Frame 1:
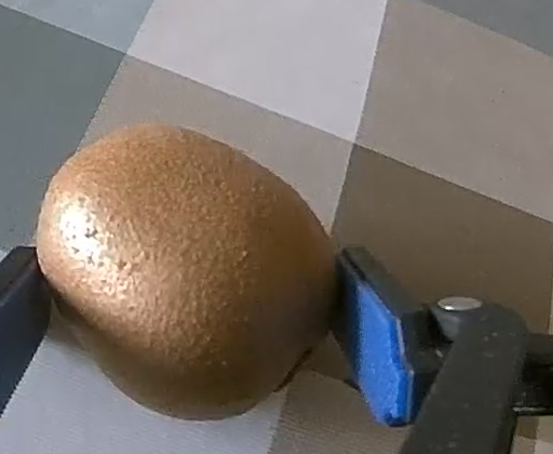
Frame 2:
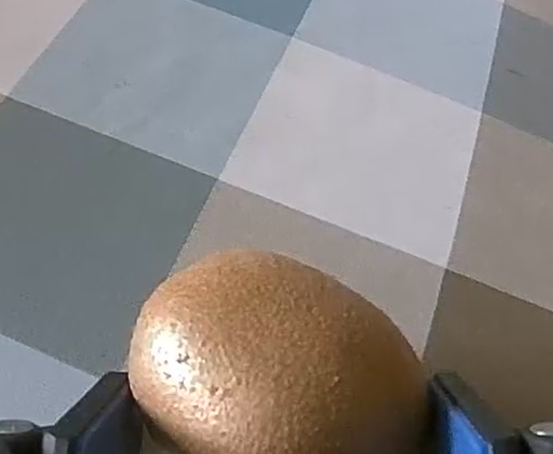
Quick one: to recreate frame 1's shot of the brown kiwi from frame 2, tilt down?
Yes
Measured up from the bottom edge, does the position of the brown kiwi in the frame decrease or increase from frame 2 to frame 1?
Increase
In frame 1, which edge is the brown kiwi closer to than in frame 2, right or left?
Left
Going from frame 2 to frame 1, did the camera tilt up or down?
Down
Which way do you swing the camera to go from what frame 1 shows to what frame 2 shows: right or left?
Left
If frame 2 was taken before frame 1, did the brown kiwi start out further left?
No
